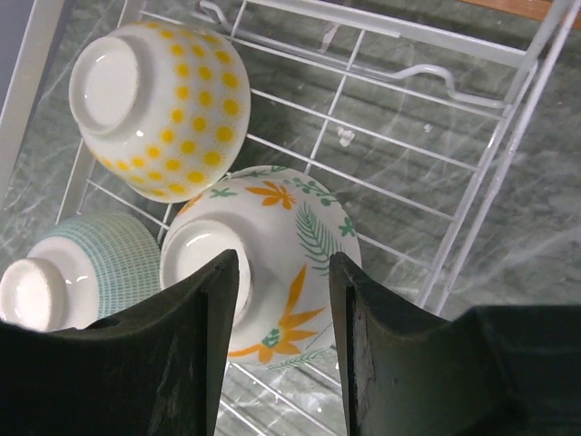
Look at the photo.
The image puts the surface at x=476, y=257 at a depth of 21.2 cm.
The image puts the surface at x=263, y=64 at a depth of 26.9 cm.
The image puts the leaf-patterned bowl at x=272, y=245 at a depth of 15.9 cm.
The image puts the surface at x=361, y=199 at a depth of 23.9 cm.
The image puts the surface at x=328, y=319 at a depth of 17.5 cm.
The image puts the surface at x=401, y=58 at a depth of 23.1 cm.
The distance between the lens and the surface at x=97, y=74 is 19.9 cm.
